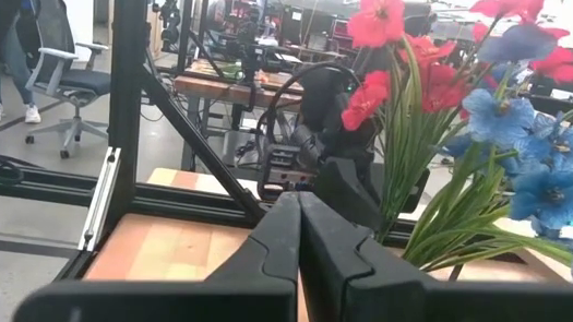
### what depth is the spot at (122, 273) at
approximately 42.8 cm

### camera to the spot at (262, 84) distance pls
approximately 176.0 cm

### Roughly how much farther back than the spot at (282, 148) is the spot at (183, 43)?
approximately 139.3 cm

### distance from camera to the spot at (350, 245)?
approximately 7.3 cm

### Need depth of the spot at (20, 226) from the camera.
approximately 162.1 cm

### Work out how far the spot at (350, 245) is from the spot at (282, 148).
approximately 29.0 cm

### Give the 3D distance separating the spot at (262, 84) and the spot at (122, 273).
approximately 143.3 cm

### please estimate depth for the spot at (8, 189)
approximately 52.4 cm

